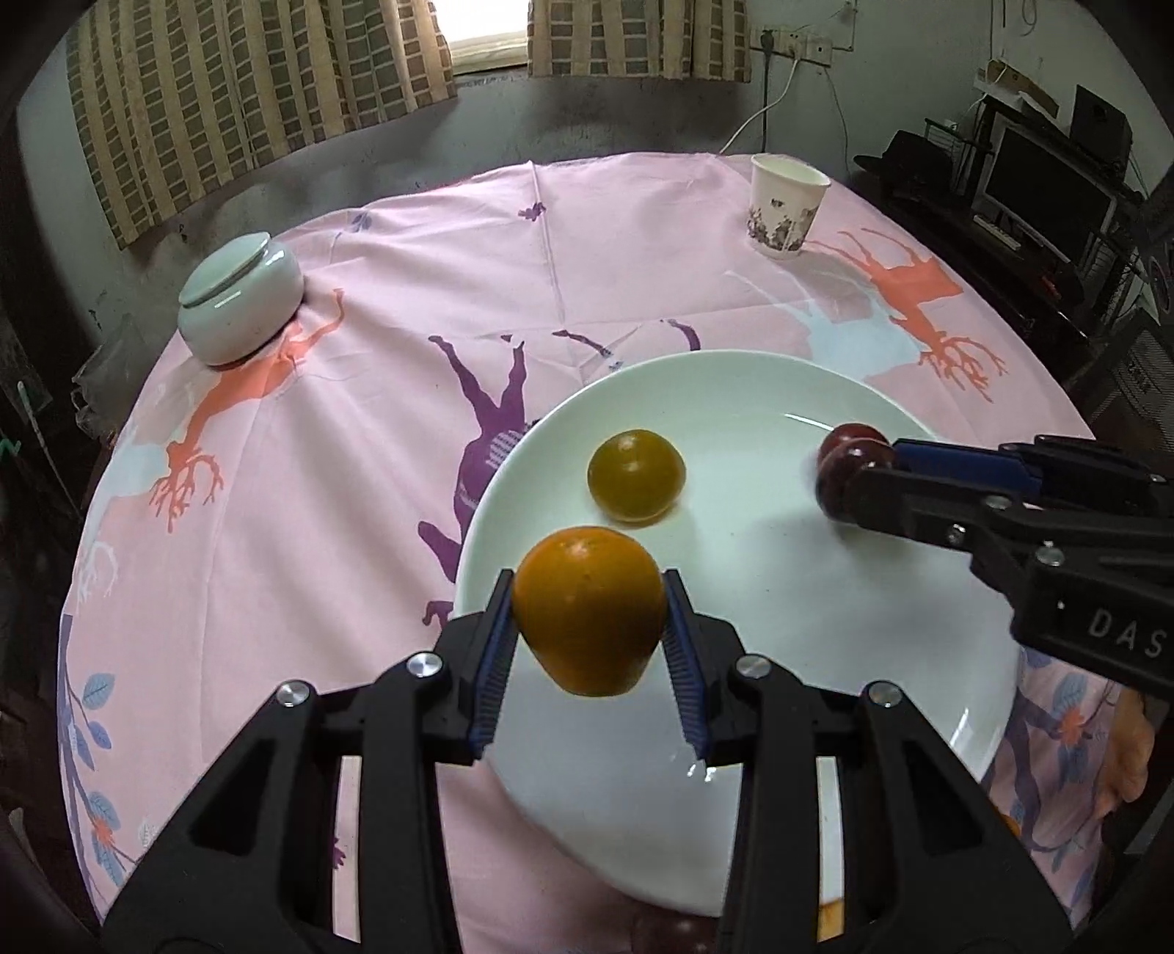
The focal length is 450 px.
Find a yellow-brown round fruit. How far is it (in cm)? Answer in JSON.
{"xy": [588, 591], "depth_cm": 9.5}
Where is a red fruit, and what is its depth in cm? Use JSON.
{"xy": [870, 448], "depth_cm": 16.5}
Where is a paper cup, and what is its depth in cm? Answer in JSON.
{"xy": [789, 190], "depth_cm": 29.1}
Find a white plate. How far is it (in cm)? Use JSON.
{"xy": [850, 607], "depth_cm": 17.3}
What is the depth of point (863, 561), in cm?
18.5
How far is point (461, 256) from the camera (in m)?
0.365
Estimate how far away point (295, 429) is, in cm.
25.5
